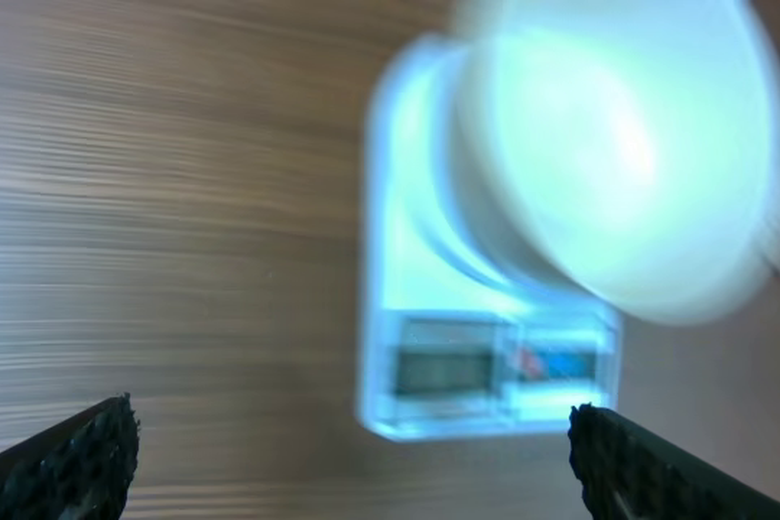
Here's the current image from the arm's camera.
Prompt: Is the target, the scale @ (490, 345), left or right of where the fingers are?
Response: Confirmed: right.

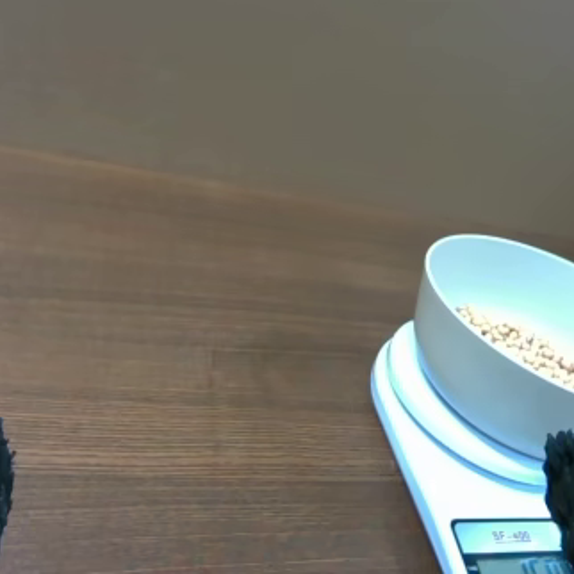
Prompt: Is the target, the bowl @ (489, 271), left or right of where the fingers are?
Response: Confirmed: right.

